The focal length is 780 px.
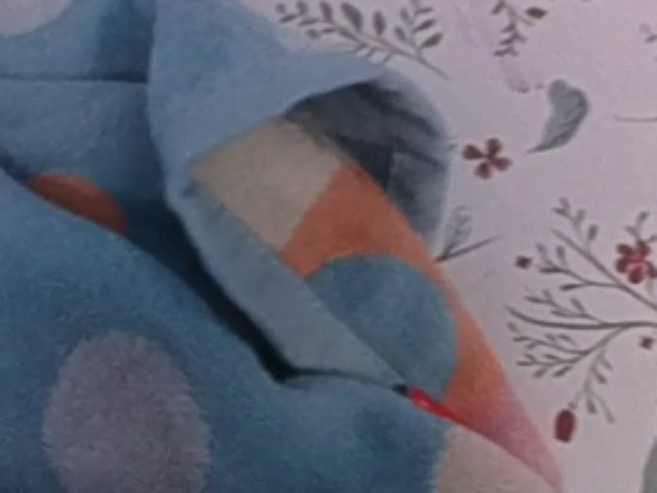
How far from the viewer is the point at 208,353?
0.153 m

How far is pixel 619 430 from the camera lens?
0.181 metres

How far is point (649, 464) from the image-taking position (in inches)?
7.00

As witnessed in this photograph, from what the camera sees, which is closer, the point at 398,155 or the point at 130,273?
the point at 130,273

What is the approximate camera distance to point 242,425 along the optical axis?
0.149m

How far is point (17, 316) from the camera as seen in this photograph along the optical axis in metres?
0.165

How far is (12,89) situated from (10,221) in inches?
1.95

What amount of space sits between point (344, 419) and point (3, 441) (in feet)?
0.258

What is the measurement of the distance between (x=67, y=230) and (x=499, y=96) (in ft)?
0.415

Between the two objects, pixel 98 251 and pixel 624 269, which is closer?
pixel 98 251

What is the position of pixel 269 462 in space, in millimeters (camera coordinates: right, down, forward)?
(-11, 42, 147)

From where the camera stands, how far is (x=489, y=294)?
0.643 ft

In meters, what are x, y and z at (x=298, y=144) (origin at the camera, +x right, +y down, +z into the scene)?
(-0.007, -0.023, 0.172)

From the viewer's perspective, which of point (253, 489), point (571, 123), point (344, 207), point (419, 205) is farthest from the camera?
point (571, 123)

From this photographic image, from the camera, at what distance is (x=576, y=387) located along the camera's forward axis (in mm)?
186

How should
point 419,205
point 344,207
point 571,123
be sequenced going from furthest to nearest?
point 571,123, point 419,205, point 344,207

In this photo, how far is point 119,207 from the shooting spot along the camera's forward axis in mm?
183

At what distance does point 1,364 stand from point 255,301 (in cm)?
6.2

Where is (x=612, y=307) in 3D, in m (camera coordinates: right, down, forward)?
(0.075, 0.015, 0.194)

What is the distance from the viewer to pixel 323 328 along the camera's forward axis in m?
0.165

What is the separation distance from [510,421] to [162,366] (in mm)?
79

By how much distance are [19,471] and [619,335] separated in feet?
0.497

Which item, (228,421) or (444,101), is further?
(444,101)
